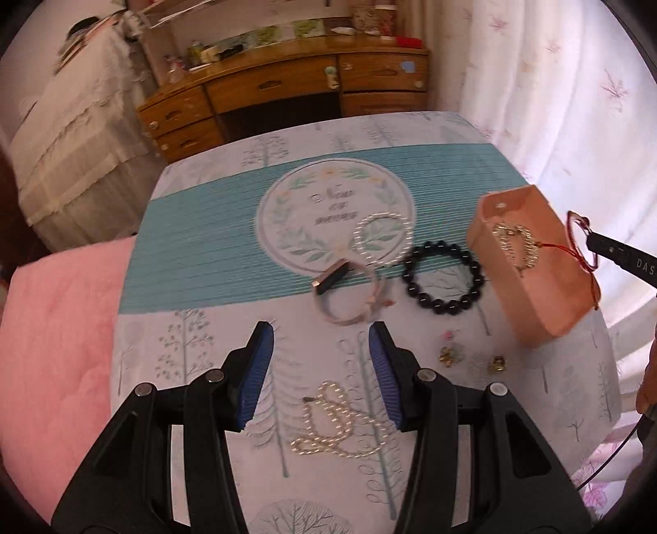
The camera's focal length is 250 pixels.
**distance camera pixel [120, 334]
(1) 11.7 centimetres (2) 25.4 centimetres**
(2) 25.4 centimetres

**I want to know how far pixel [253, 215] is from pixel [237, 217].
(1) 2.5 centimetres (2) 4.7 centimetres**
(1) 2.5 centimetres

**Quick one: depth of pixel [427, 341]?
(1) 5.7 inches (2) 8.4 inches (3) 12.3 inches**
(2) 8.4 inches

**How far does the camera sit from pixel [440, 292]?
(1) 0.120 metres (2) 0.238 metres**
(2) 0.238 metres

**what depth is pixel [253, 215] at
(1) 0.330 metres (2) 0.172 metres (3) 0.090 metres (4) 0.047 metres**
(1) 0.330 metres

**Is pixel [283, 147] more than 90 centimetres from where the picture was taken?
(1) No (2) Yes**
(1) No

